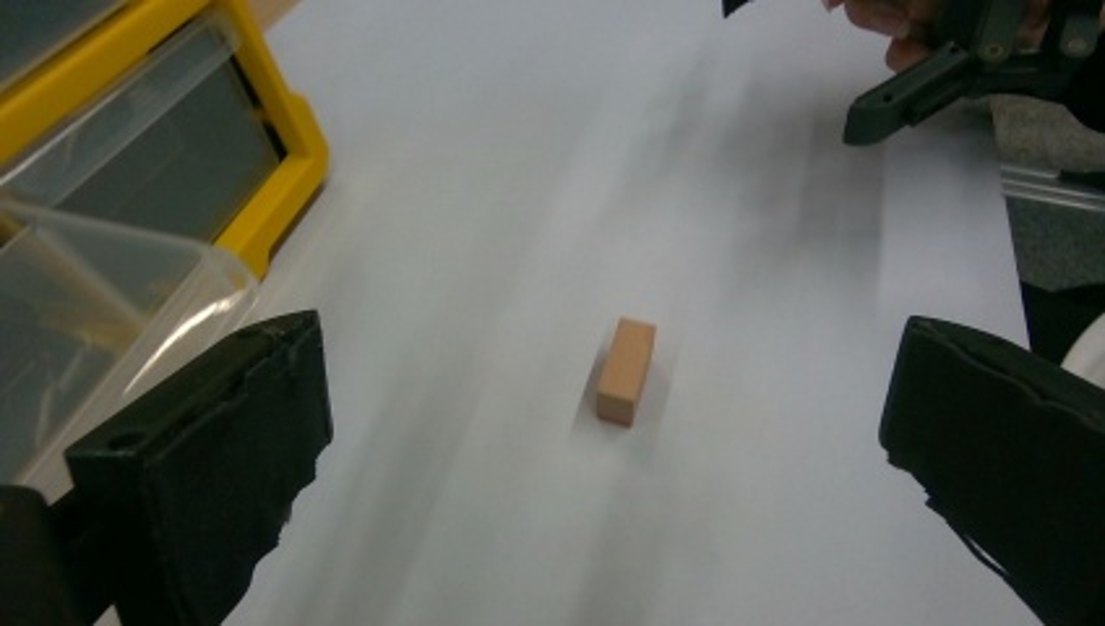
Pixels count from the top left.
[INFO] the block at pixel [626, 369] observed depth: 9 inches
